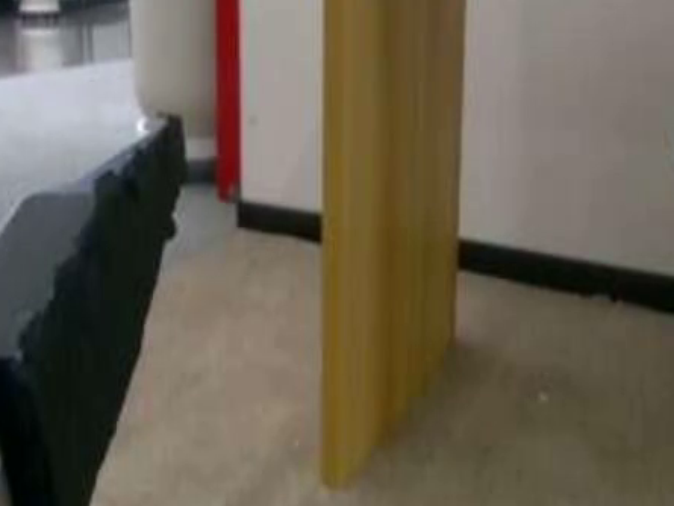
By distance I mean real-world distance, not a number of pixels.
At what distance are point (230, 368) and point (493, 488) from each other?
1.395ft

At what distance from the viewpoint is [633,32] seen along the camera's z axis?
4.019 ft

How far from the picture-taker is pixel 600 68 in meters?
1.262

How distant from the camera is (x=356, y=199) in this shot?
796mm

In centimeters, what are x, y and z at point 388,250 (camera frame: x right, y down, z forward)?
(6.2, -0.4, 89.7)

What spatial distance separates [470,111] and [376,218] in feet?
1.968

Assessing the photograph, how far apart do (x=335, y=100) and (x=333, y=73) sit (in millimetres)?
23

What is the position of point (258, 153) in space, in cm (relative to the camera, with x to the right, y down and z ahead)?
(-17.6, -17.0, 164.8)

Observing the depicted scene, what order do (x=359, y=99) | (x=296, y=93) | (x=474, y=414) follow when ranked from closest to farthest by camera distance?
(x=359, y=99) < (x=474, y=414) < (x=296, y=93)

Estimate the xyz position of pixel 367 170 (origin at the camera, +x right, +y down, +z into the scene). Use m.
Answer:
(0.033, -0.070, 0.812)

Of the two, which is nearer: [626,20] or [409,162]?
[409,162]

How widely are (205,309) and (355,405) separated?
502 millimetres

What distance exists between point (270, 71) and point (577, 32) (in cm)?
65.9

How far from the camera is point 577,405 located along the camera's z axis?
3.334 ft

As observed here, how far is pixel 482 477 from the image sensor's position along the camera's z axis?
87.5 centimetres

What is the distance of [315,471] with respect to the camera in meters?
0.891

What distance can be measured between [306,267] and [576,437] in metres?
0.664

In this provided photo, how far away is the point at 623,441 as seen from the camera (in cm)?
93.4

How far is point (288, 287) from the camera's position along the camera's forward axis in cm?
140.0

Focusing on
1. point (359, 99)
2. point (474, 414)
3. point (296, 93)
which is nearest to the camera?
point (359, 99)

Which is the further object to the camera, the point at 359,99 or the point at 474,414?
the point at 474,414

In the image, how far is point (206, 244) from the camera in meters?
1.603

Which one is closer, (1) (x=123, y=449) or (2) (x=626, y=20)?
(1) (x=123, y=449)
